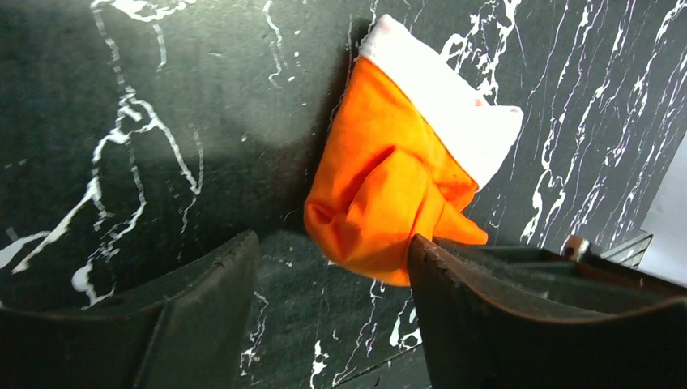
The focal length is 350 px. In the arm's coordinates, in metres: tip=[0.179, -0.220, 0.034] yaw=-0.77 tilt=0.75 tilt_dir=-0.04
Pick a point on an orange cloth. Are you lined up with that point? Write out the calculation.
Orange cloth: at (392, 192)
Where the gripper would land if lowered vertically: (331, 239)
Offset right in the picture: about 0.017 m
Offset up in the picture: about 0.024 m
Picture right, in the arm's axes = (cos(yaw), sin(yaw)) = (cos(-0.77), sin(-0.77)) = (0.718, -0.696)
Picture up, in the arm's axes = (-sin(yaw), cos(yaw)) = (0.696, 0.718)
Move = offset right * picture right + offset up * picture up = 0.017 * (0.718, -0.696) + 0.024 * (0.696, 0.718) = (0.029, 0.005) m
New position = tip + move = (0.179, -0.220) + (0.029, 0.005) = (0.208, -0.215) m
Distance to move = sqrt(0.029^2 + 0.005^2) = 0.029 m
Lined up (within 0.02 m)? 0.029 >= 0.02, so no
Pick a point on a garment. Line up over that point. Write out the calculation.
Garment: at (420, 141)
Where the gripper would land if lowered vertically: (331, 239)
Offset right in the picture: about 0.037 m
Offset up in the picture: about 0.040 m
Picture right, in the arm's axes = (cos(yaw), sin(yaw)) = (cos(-0.77), sin(-0.77)) = (0.718, -0.696)
Picture up, in the arm's axes = (-sin(yaw), cos(yaw)) = (0.696, 0.718)
Move = offset right * picture right + offset up * picture up = 0.037 * (0.718, -0.696) + 0.040 * (0.696, 0.718) = (0.054, 0.003) m
New position = tip + move = (0.179, -0.220) + (0.054, 0.003) = (0.233, -0.217) m
Distance to move = sqrt(0.054^2 + 0.003^2) = 0.054 m
Already lined up (within 0.02 m)? 0.054 >= 0.02, so no
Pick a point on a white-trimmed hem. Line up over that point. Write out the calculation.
White-trimmed hem: at (475, 129)
Where the gripper would land if lowered vertically: (331, 239)
Offset right in the picture: about 0.075 m
Offset up in the picture: about 0.041 m
Picture right, in the arm's axes = (cos(yaw), sin(yaw)) = (cos(-0.77), sin(-0.77)) = (0.718, -0.696)
Picture up, in the arm's axes = (-sin(yaw), cos(yaw)) = (0.696, 0.718)
Move = offset right * picture right + offset up * picture up = 0.075 * (0.718, -0.696) + 0.041 * (0.696, 0.718) = (0.082, -0.023) m
New position = tip + move = (0.179, -0.220) + (0.082, -0.023) = (0.261, -0.243) m
Distance to move = sqrt(0.082^2 + (-0.023)^2) = 0.085 m
Already lined up (within 0.02 m)? 0.085 >= 0.02, so no
